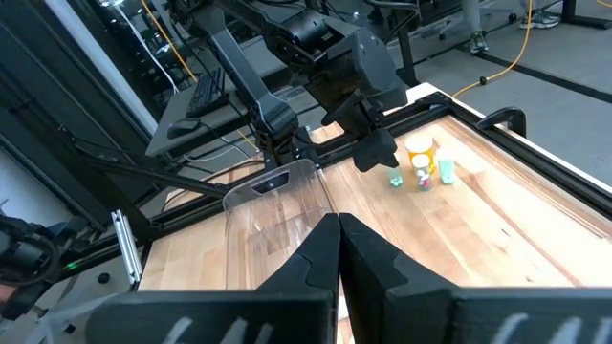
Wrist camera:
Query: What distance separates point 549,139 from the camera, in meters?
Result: That's 1.615 m.
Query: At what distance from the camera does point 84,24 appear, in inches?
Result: 114.7 in, roughly.
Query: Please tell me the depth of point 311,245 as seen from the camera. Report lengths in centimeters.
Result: About 7.9 cm.
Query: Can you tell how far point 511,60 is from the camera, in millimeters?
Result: 2368 mm or so.
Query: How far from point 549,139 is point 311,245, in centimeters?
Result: The distance is about 199.1 cm.
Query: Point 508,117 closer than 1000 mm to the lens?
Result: Yes.
